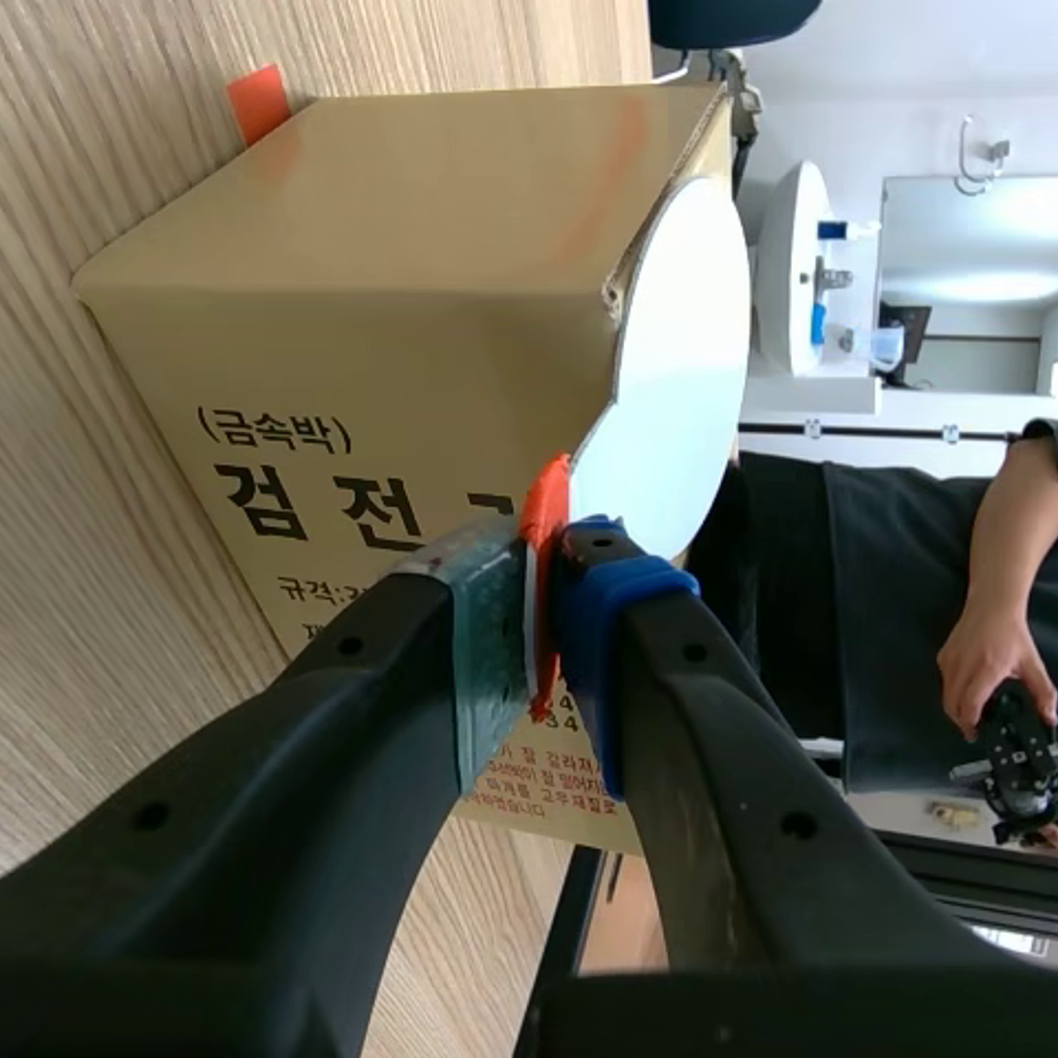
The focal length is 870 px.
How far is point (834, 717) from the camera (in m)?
1.080
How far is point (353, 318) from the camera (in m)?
0.140
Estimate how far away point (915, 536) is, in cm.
106.5
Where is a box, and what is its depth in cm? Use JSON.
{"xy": [362, 329], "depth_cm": 14.1}
